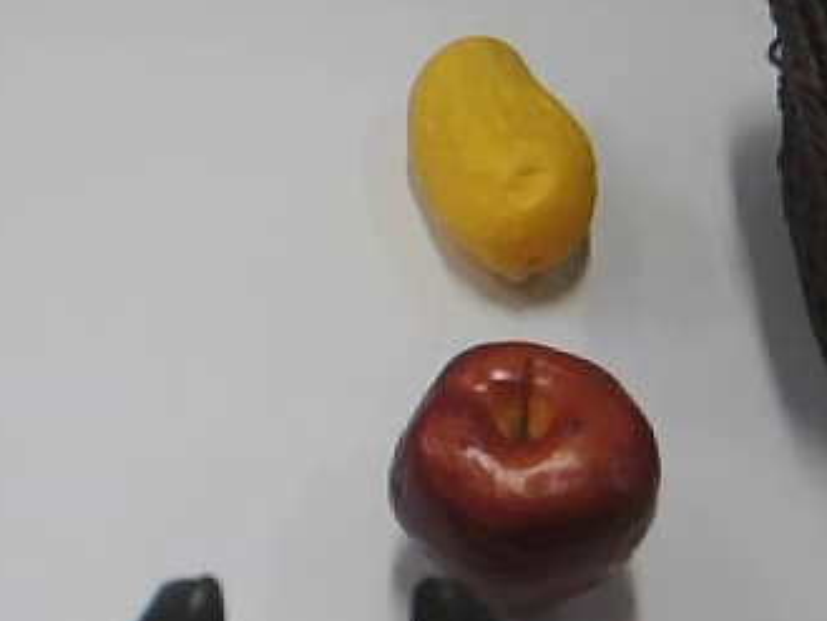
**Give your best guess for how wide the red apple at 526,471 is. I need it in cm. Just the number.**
6.8

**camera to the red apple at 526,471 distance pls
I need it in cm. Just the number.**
31.9

